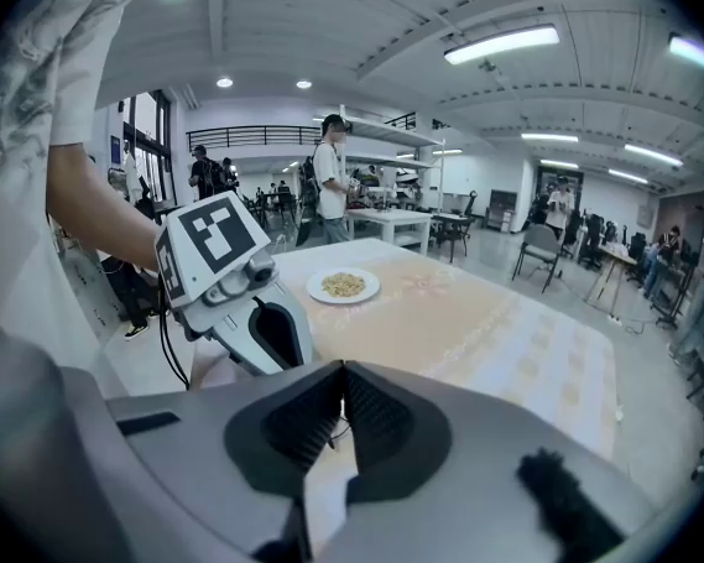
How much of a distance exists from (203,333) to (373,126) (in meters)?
2.699

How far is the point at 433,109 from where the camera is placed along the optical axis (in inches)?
106.06

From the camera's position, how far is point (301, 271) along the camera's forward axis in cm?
46.7

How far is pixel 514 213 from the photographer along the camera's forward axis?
4292mm

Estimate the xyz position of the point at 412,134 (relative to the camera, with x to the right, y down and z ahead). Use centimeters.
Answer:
(90.7, -214.5, 218.3)

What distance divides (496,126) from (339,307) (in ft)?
19.478

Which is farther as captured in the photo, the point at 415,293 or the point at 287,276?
the point at 287,276

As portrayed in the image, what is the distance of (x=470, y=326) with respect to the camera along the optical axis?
0.274m

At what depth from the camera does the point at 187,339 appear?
0.462ft

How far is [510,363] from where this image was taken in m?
0.200

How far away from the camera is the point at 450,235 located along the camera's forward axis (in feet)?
9.038

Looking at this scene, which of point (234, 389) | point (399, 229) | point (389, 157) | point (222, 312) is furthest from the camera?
point (399, 229)

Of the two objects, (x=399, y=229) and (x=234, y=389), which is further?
(x=399, y=229)

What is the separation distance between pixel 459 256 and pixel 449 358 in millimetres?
3256

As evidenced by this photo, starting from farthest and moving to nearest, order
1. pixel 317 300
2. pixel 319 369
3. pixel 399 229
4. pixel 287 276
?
pixel 399 229 > pixel 287 276 > pixel 317 300 > pixel 319 369

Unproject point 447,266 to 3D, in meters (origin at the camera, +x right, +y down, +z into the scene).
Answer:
(0.266, -0.039, 0.484)

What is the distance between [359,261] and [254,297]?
1.243 ft

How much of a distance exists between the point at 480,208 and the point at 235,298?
21.843 ft

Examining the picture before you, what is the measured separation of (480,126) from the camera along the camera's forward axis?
127.88 inches

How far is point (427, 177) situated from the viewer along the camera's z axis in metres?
2.906

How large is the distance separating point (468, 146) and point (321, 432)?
7.078m

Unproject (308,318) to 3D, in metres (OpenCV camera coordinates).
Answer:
(-0.072, 0.063, 0.304)

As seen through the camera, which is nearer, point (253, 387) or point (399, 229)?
point (253, 387)
